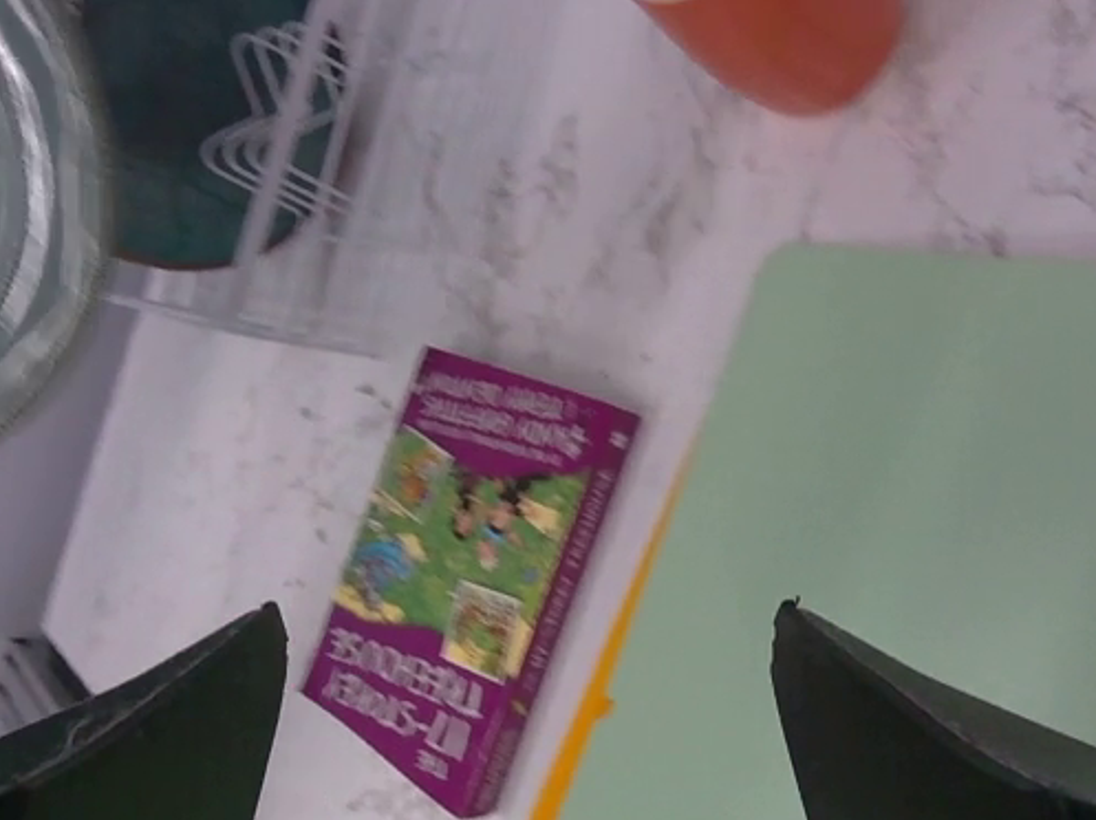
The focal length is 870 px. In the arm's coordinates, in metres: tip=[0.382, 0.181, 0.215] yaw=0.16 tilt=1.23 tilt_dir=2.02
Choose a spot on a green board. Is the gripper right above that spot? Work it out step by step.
Green board: at (980, 457)
Going straight down, the gripper lands at: (893, 681)
Gap right in the picture ≈ 0.040 m
Gap up in the picture ≈ 0.070 m
Picture right, in the arm's axes = (cos(yaw), sin(yaw)) = (cos(0.16), sin(0.16)) = (0.987, 0.159)
Picture up, in the arm's axes = (-sin(yaw), cos(yaw)) = (-0.159, 0.987)
Move = gap right × picture right + gap up × picture up = 0.040 × (0.987, 0.159) + 0.070 × (-0.159, 0.987) = (0.028, 0.075) m
Target = tip + move = (0.382, 0.181) + (0.028, 0.075) = (0.410, 0.256) m
Distance to move = √(0.028² + 0.075²) = 0.080 m
Lined up (within 0.02 m)? 0.080 ≥ 0.02, so no
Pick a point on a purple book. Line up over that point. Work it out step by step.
Purple book: at (495, 483)
Going straight down, the gripper lands at: (893, 681)
Gap right in the picture ≈ -0.162 m
Gap up in the picture ≈ 0.096 m
Picture right, in the arm's axes = (cos(yaw), sin(yaw)) = (cos(0.16), sin(0.16)) = (0.987, 0.159)
Picture up, in the arm's axes = (-sin(yaw), cos(yaw)) = (-0.159, 0.987)
Move = gap right × picture right + gap up × picture up = -0.162 × (0.987, 0.159) + 0.096 × (-0.159, 0.987) = (-0.175, 0.069) m
Target = tip + move = (0.382, 0.181) + (-0.175, 0.069) = (0.207, 0.250) m
Distance to move = √((-0.175)² + 0.069²) = 0.188 m
Lined up before moving (within 0.02 m)? 0.188 ≥ 0.02, so no
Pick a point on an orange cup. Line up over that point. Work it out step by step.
Orange cup: at (799, 45)
Going straight down, the gripper lands at: (893, 681)
Gap right in the picture ≈ 0.012 m (measured in the arm's xy plane; from this camera angle, the point appears left of the landing spot)
Gap up in the picture ≈ 0.216 m
Picture right, in the arm's axes = (cos(yaw), sin(yaw)) = (cos(0.16), sin(0.16)) = (0.987, 0.159)
Picture up, in the arm's axes = (-sin(yaw), cos(yaw)) = (-0.159, 0.987)
Move = gap right × picture right + gap up × picture up = 0.012 × (0.987, 0.159) + 0.216 × (-0.159, 0.987) = (-0.022, 0.215) m
Target = tip + move = (0.382, 0.181) + (-0.022, 0.215) = (0.360, 0.396) m
Distance to move = √((-0.022)² + 0.215²) = 0.216 m
Lined up before moving (within 0.02 m)? 0.216 ≥ 0.02, so no
